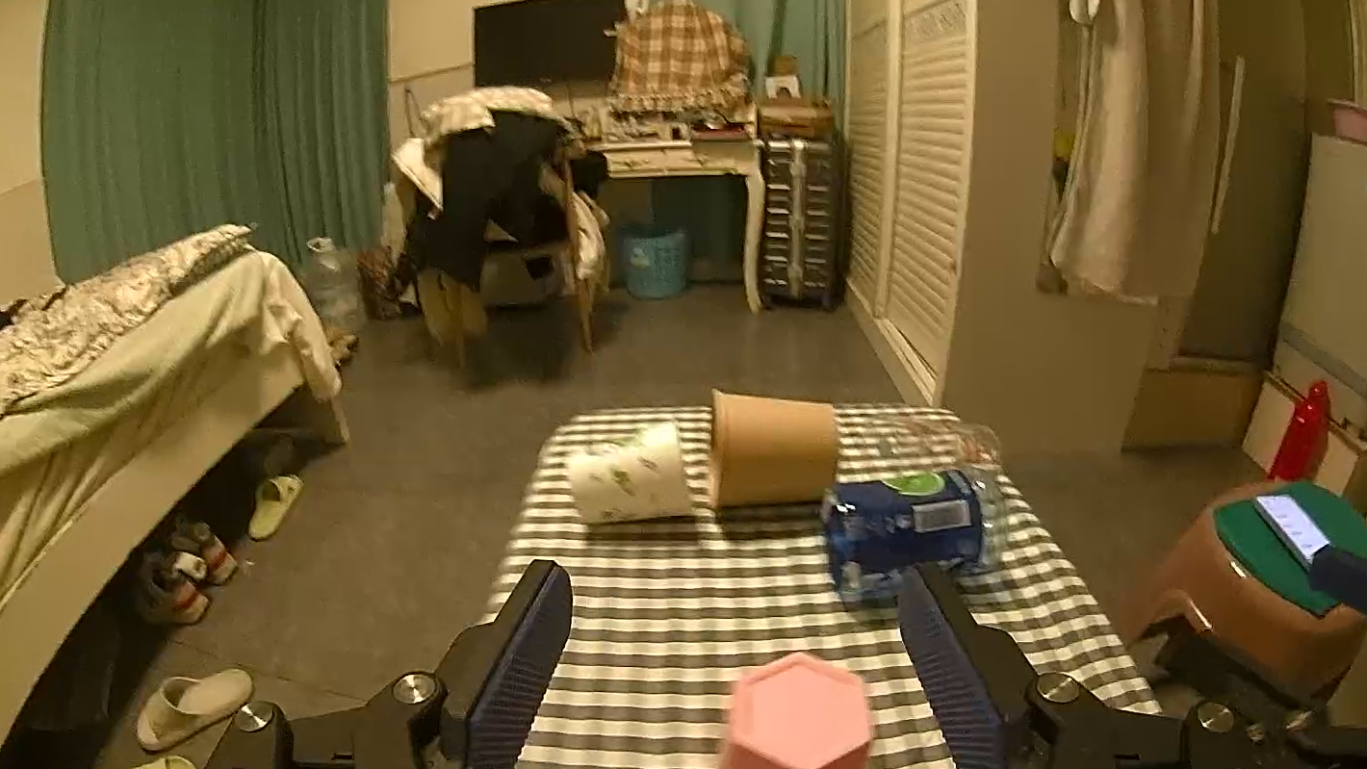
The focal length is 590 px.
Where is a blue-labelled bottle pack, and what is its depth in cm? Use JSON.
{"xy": [904, 534], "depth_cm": 33.6}
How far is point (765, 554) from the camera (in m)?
0.399
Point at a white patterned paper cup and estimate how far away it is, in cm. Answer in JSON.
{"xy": [629, 474], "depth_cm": 39.7}
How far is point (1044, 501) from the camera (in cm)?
127.5
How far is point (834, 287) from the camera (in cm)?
242.0
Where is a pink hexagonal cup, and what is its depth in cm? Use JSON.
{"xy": [791, 760], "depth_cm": 16.8}
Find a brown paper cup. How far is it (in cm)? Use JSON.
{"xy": [772, 449], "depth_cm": 40.9}
